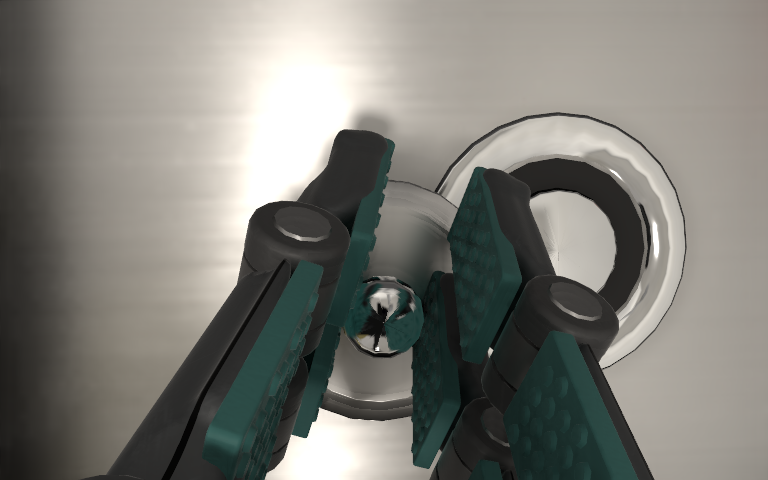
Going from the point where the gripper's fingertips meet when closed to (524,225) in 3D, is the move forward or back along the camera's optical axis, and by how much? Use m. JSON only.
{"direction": "back", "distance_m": 0.018}

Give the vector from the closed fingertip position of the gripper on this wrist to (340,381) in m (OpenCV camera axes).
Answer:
(-0.016, 0.029, 0.029)

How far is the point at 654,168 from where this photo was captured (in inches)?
7.99

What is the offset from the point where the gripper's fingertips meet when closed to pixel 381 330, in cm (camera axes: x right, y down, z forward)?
(-0.4, 1.2, 0.8)

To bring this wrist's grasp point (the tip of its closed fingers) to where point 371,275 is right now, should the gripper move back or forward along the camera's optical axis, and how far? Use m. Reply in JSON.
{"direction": "forward", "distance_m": 0.025}

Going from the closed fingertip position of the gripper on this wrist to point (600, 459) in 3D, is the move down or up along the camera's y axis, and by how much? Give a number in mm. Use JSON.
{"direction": "down", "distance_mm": 17}

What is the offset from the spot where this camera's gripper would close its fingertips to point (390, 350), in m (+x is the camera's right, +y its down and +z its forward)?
(-0.002, 0.017, 0.009)

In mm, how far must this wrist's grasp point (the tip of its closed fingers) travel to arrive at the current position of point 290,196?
75

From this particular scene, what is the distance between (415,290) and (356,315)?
0.080ft

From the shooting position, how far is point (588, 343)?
9.0cm

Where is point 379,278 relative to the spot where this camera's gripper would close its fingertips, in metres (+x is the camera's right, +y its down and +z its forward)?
(-0.005, 0.000, 0.012)

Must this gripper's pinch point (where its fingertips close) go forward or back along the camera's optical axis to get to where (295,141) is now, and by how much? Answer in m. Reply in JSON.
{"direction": "forward", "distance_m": 0.061}

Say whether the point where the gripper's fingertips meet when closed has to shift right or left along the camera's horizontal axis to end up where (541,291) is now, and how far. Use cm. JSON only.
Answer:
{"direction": "right", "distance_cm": 2.1}

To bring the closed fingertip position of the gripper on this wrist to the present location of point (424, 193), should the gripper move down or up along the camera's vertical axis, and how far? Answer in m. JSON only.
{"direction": "up", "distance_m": 0.022}

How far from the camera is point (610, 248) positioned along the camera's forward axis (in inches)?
8.00

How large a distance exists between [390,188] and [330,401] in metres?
0.06

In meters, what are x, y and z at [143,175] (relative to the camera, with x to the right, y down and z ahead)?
(-0.077, -0.021, 0.195)

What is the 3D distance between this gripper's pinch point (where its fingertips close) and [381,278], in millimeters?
13

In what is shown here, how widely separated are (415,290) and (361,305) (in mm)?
23

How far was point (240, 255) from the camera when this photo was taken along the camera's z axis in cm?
19.9
